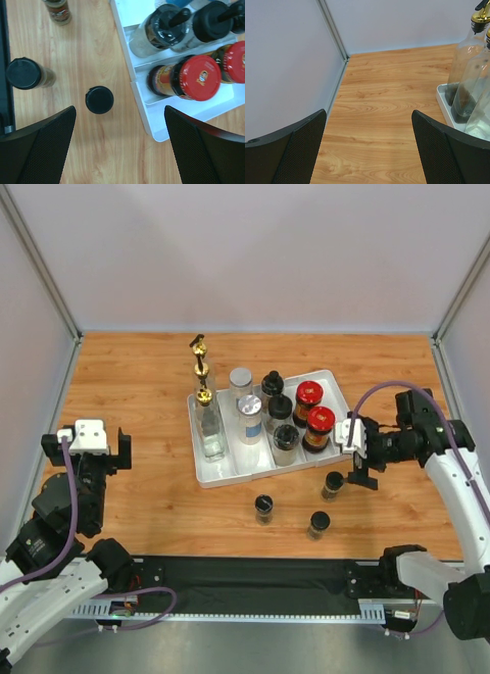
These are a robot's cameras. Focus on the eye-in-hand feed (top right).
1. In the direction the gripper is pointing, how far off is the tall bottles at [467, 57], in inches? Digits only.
7.4
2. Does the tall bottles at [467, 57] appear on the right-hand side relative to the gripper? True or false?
true
